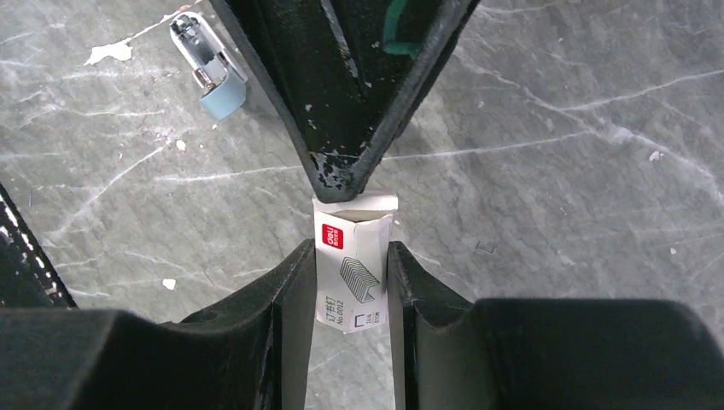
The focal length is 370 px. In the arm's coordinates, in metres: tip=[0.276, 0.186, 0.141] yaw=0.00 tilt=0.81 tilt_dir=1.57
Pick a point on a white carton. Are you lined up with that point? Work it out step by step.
White carton: pixel (353, 222)
Going straight down, the gripper lands at: (354, 249)
Gap right in the image ~ 0.000 m
Gap up in the image ~ 0.013 m
Image right, in the arm's axes = (cos(yaw), sin(yaw)) = (cos(0.00), sin(0.00)) = (1.000, 0.000)
Image up, in the arm's axes = (-sin(yaw), cos(yaw)) = (0.000, 1.000)
Move = gap right * image right + gap up * image up = 0.000 * (1.000, 0.000) + 0.013 * (0.000, 1.000) = (0.000, 0.013) m
Goal = tip + move = (0.276, 0.186) + (0.000, 0.013) = (0.276, 0.199) m
Length of the move = sqrt(0.000**2 + 0.013**2) = 0.013 m
Lined up (within 0.02 m)? 0.013 < 0.02, so yes
